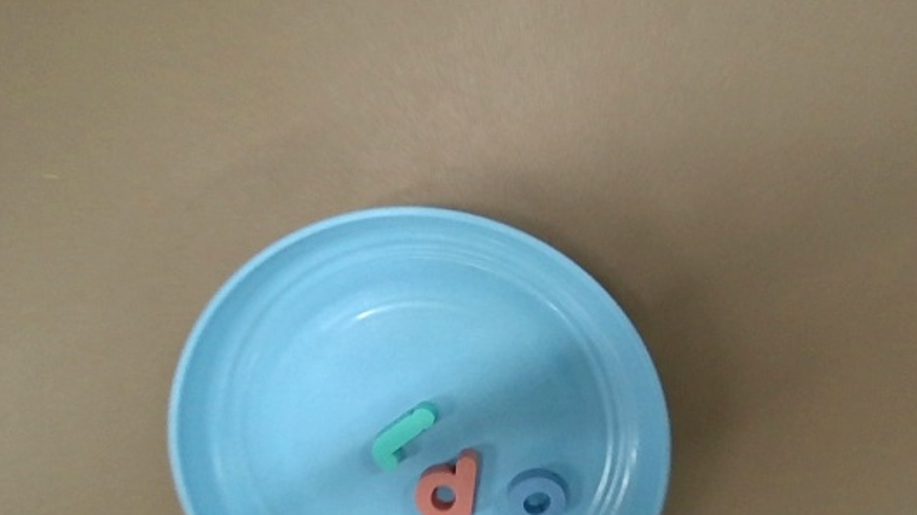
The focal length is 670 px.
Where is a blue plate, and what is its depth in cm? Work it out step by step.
Pixel: (373, 314)
Endpoints: (170, 439), (668, 439)
Span in the image = 668 - 170 = 498 px
True span ≈ 19.5 cm
Distance from the camera = focal length · true span / span in the image = 670 · 19.5 / 498 = 26.2 cm
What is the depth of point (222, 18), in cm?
25.1
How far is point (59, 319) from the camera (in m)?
0.281
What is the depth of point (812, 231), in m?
0.265
